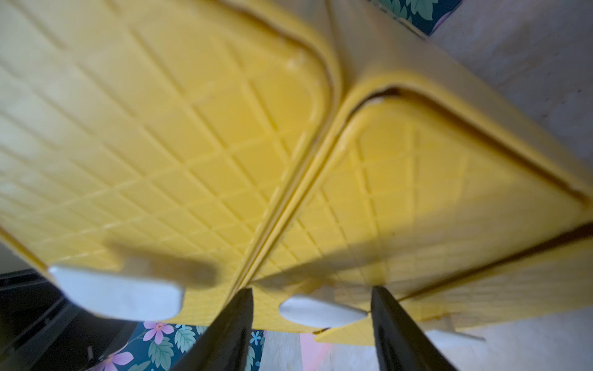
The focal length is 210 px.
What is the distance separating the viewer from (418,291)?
0.323 feet

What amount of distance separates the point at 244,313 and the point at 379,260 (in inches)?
2.38

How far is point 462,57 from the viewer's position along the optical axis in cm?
20.5

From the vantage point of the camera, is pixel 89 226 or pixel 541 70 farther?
pixel 541 70

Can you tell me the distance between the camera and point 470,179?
0.050 meters

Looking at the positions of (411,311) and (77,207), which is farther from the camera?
(411,311)

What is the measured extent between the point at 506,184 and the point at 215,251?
95mm

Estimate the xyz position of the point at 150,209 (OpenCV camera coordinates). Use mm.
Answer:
(-48, 8, 64)

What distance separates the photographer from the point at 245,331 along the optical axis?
0.303 ft

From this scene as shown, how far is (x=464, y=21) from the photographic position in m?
0.217

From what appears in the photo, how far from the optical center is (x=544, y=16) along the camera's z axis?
14.9cm

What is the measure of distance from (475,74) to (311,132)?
0.221 metres

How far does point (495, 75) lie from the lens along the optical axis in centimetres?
16.9

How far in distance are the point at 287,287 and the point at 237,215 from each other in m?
0.057

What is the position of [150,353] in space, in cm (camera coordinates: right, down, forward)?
(-39.8, 41.2, 52.9)

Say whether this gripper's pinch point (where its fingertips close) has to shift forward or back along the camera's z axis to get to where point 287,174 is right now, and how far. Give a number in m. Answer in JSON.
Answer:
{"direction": "back", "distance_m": 0.044}

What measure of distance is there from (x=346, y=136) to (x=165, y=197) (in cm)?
5.4

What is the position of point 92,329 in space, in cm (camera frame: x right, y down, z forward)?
(-14.7, 9.5, 14.3)

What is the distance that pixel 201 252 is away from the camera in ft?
0.277

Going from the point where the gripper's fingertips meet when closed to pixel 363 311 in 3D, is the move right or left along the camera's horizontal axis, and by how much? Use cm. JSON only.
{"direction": "right", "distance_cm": 2.8}

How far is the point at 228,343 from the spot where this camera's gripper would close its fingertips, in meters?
0.035

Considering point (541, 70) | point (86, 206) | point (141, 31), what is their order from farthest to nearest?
point (541, 70) > point (86, 206) > point (141, 31)

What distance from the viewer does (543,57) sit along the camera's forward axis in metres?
0.142

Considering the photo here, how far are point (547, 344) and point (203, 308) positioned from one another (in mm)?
188

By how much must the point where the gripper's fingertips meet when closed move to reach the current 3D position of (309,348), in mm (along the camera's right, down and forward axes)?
(5, 178, 208)

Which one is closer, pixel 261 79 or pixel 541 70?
pixel 261 79

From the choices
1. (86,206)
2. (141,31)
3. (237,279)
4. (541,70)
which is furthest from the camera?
(541,70)
